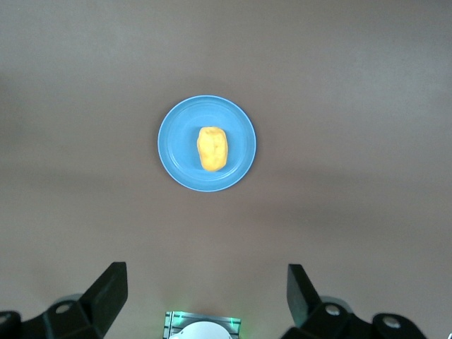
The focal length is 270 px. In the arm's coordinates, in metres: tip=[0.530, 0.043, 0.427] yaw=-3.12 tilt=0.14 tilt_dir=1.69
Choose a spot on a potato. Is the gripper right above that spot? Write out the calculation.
Potato: at (212, 147)
Spot straight below the gripper: (217, 151)
Gap right in the picture ≈ -0.010 m
Gap up in the picture ≈ 0.007 m
Picture right, in the arm's axes = (cos(yaw), sin(yaw)) = (cos(-3.12), sin(-3.12)) = (-1.000, -0.022)
Picture up, in the arm's axes = (-sin(yaw), cos(yaw)) = (0.022, -1.000)
Move = gap right * picture right + gap up * picture up = -0.010 * (-1.000, -0.022) + 0.007 * (0.022, -1.000) = (0.010, -0.007) m
Target = tip + move = (0.530, 0.043) + (0.010, -0.007) = (0.540, 0.036) m
Distance to move = sqrt(0.010^2 + (-0.007)^2) = 0.012 m
Lined up (within 0.02 m)? 0.012 < 0.02, so yes
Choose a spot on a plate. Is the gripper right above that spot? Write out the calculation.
Plate: at (176, 142)
Spot straight below the gripper: (217, 151)
Gap right in the picture ≈ -0.086 m
Gap up in the picture ≈ 0.014 m
Picture right, in the arm's axes = (cos(yaw), sin(yaw)) = (cos(-3.12), sin(-3.12)) = (-1.000, -0.022)
Picture up, in the arm's axes = (-sin(yaw), cos(yaw)) = (0.022, -1.000)
Move = gap right * picture right + gap up * picture up = -0.086 * (-1.000, -0.022) + 0.014 * (0.022, -1.000) = (0.086, -0.012) m
Target = tip + move = (0.530, 0.043) + (0.086, -0.012) = (0.616, 0.031) m
Distance to move = sqrt(0.086^2 + (-0.012)^2) = 0.087 m
Lined up (within 0.02 m)? 0.087 >= 0.02, so no
